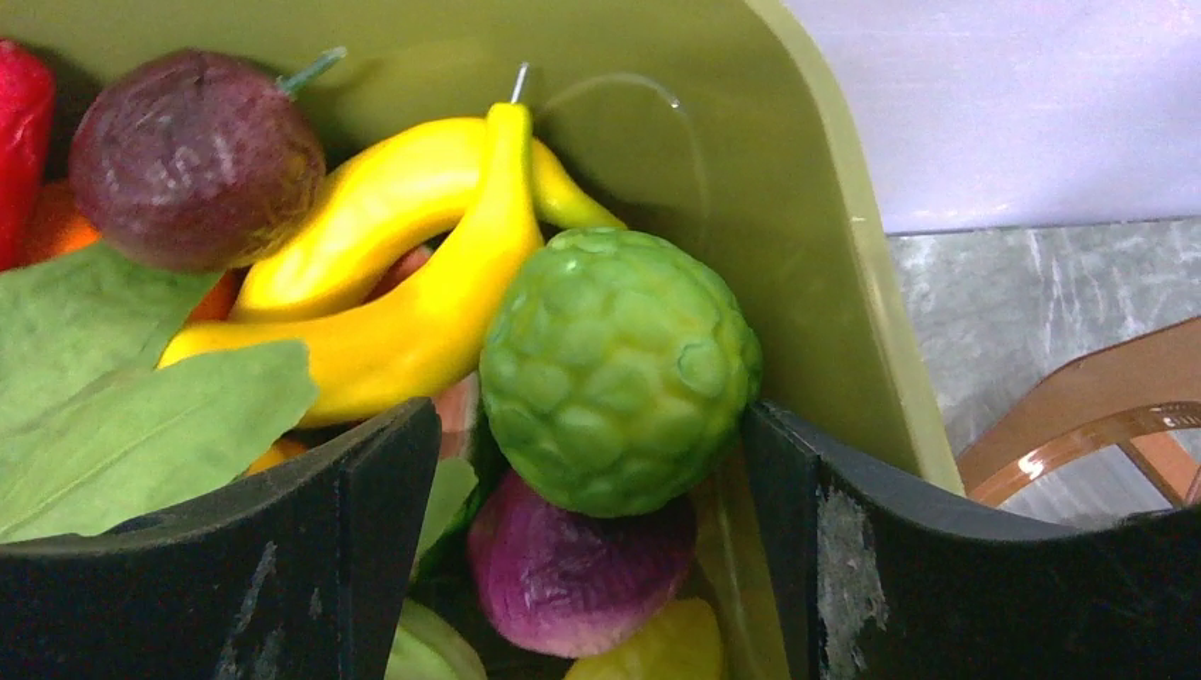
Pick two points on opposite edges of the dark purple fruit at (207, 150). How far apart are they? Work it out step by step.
Physical size ≈ 5.8 cm
Endpoints: (207, 51), (207, 269)
Size in the image = 269 − 51 = 218 px
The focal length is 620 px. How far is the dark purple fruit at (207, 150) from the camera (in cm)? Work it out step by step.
Distance from the camera = focal length × physical size ÷ size in the image = 620 × 5.8 ÷ 218 = 16.5 cm
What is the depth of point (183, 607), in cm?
6.1
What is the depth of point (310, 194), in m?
0.180
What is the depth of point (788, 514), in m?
0.109
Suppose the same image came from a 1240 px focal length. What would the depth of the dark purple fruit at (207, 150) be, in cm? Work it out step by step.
Distance from the camera = focal length × physical size ÷ size in the image = 1240 × 5.8 ÷ 218 = 33.0 cm
